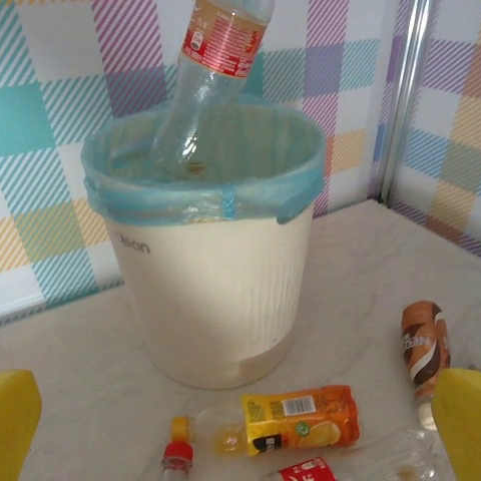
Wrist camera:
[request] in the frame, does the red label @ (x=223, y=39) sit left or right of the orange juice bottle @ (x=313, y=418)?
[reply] Left
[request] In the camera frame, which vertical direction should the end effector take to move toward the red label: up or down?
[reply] Up
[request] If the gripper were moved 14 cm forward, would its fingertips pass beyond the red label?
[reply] No
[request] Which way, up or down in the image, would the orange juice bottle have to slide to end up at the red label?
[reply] Up
